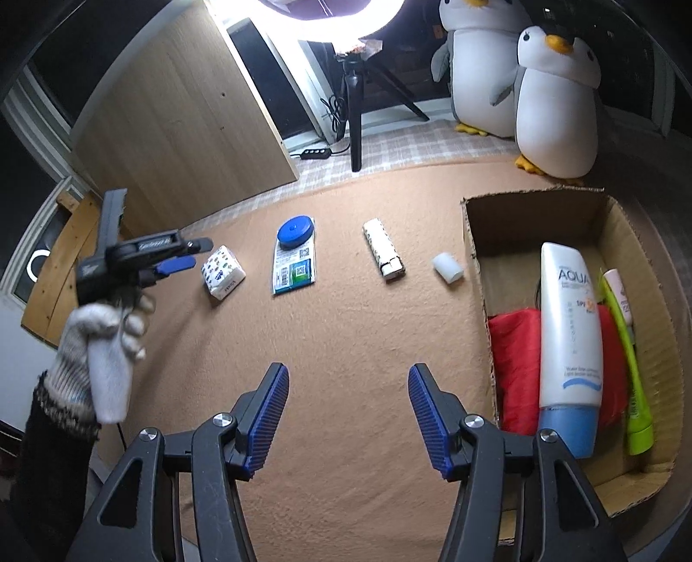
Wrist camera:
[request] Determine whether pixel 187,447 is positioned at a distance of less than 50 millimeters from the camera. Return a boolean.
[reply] False
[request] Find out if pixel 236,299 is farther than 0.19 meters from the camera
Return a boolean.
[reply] True
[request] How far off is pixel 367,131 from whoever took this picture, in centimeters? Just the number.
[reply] 45.1
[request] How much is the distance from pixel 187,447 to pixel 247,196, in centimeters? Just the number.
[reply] 50.9
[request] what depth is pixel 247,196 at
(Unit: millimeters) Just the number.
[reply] 478
